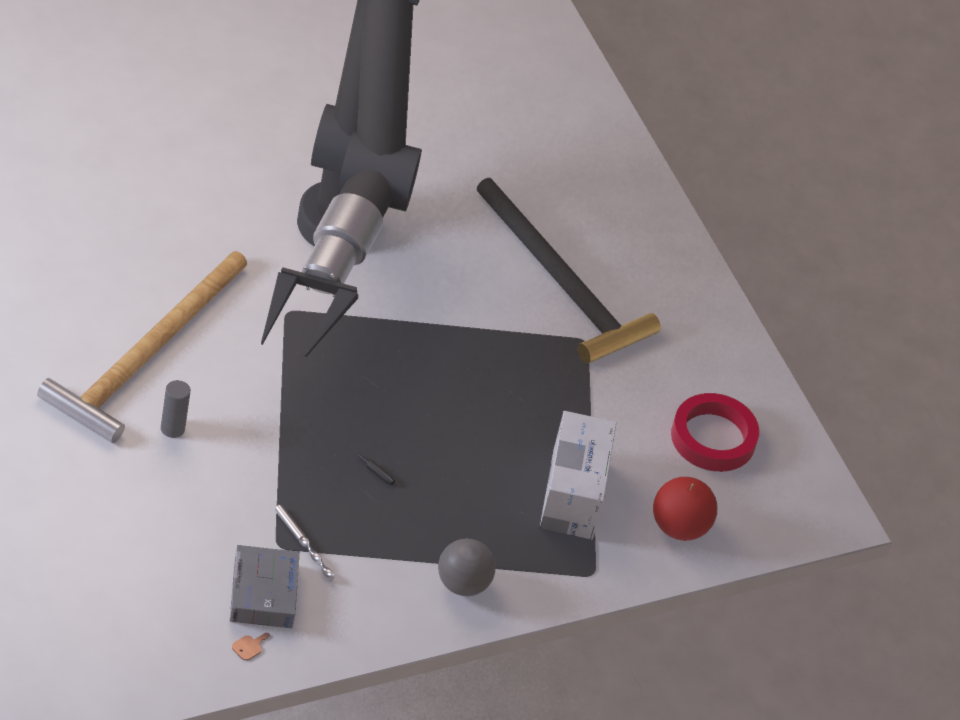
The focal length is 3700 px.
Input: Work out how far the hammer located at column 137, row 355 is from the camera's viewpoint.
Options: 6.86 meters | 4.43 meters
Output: 4.43 meters
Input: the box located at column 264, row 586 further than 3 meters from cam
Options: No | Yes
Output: Yes
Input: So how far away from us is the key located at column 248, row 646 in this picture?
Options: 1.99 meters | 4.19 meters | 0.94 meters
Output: 4.19 meters
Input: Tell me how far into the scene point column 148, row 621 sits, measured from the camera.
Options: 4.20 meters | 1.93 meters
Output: 4.20 meters
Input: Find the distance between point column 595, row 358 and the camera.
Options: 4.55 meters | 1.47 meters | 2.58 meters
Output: 4.55 meters
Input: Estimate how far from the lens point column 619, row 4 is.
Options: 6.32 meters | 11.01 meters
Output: 6.32 meters
